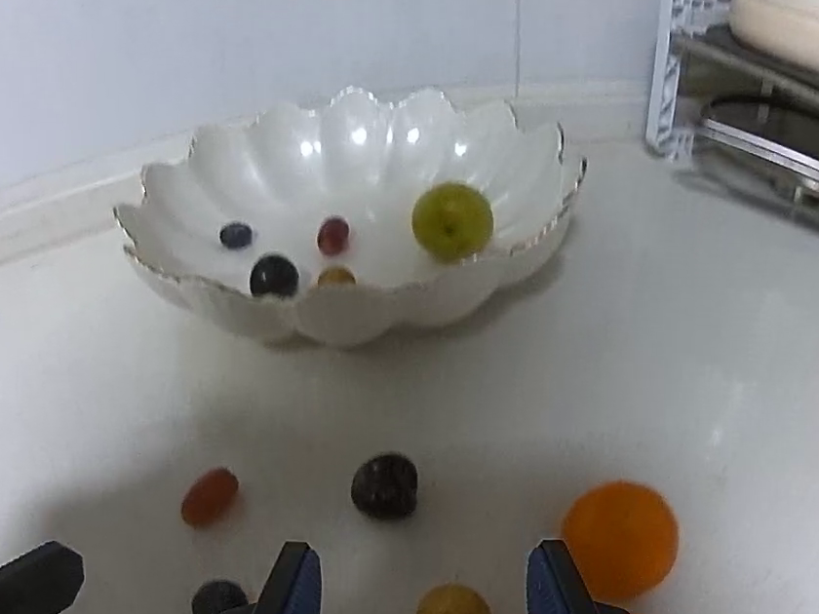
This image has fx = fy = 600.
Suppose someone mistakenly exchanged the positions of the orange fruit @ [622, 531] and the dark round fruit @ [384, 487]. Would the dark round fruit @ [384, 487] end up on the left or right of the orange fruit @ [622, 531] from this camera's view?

Right

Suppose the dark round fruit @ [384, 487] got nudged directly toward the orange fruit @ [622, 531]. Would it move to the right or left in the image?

Right

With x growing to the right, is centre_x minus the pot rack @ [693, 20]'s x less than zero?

Yes

